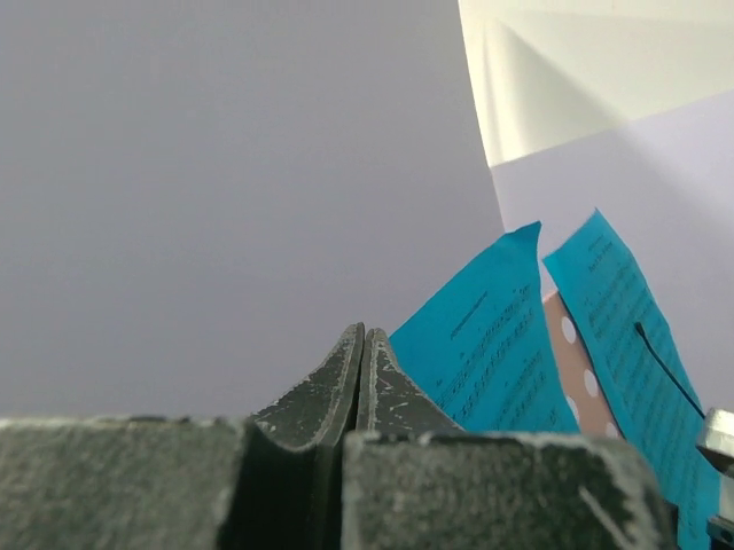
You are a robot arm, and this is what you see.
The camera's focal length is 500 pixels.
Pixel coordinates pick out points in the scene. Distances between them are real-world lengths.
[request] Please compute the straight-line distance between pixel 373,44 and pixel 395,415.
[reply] about 76.2 cm
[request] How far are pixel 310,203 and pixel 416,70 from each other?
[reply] about 34.5 cm
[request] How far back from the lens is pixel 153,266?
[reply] about 48.7 cm
